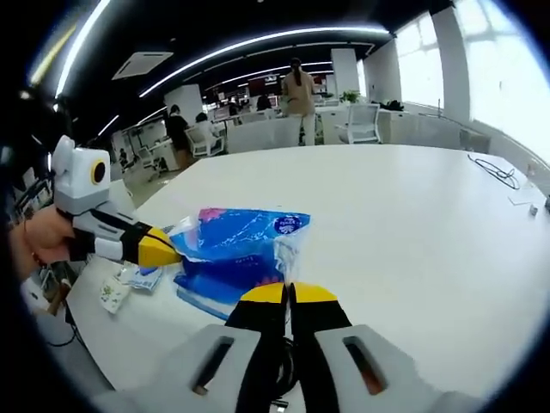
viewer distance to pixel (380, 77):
377.0 cm
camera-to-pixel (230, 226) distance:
16.8 cm
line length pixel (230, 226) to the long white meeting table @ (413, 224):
39.7 cm
